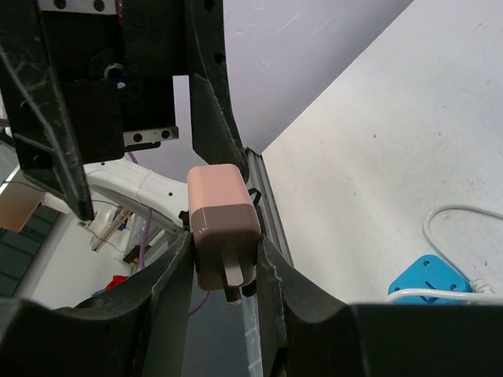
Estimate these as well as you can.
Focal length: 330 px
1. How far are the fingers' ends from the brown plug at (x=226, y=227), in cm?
2.4
